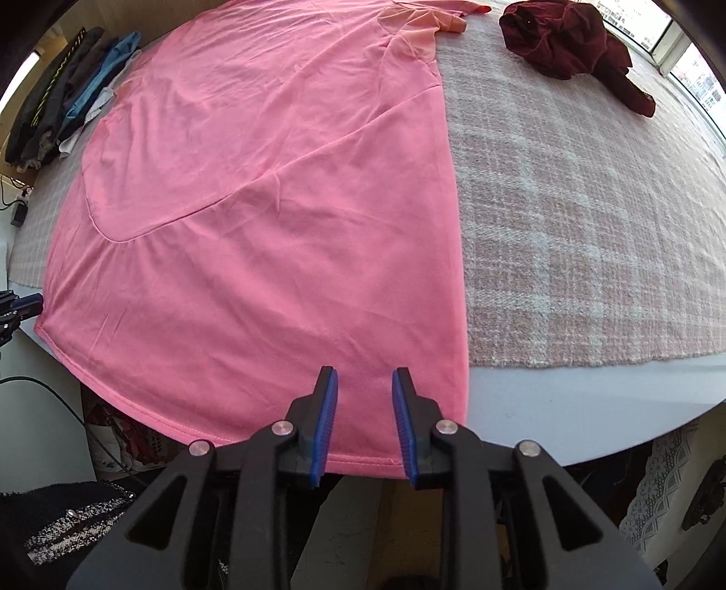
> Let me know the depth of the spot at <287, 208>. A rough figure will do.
~18 centimetres
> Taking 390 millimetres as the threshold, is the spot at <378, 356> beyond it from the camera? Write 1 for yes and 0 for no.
0
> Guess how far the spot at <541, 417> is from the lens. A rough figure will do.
~15 centimetres
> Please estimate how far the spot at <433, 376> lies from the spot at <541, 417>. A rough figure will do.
~8 centimetres
